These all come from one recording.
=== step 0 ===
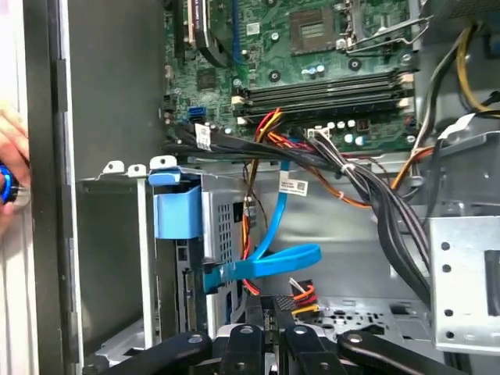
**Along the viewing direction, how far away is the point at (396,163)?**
The camera is 27.9 cm from the point at (396,163).

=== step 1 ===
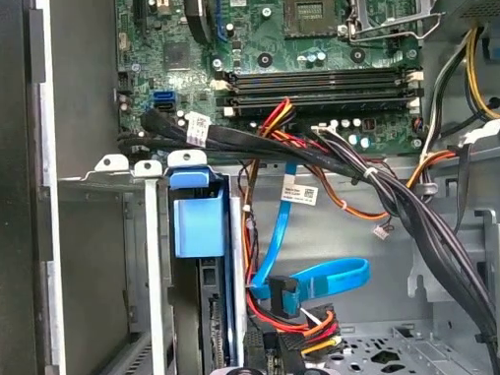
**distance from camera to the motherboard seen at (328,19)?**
Maybe 31.8 cm.

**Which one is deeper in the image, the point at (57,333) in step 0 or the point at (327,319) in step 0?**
The point at (327,319) in step 0 sits farther back.

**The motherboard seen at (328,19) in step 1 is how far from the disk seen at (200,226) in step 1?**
About 22.5 cm, straight-line.

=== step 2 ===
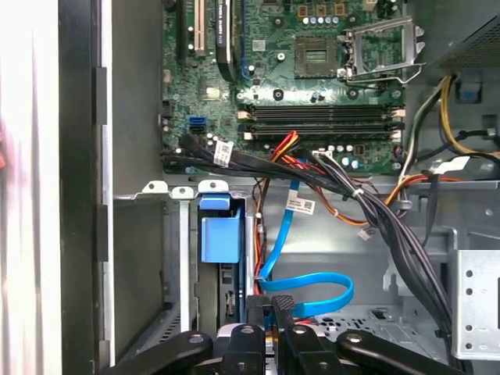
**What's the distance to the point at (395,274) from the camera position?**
It's about 27.0 cm away.

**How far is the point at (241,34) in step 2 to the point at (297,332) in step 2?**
They're about 26.8 cm apart.

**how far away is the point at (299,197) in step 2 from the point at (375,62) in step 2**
Approximately 15.9 cm.

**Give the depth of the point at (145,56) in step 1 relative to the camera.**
Looks like 31.9 cm.

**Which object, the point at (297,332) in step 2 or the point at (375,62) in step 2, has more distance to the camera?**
I think the point at (375,62) in step 2.

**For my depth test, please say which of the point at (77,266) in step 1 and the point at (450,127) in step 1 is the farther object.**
The point at (450,127) in step 1 sits farther back.

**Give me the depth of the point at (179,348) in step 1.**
It's 17.6 cm away.

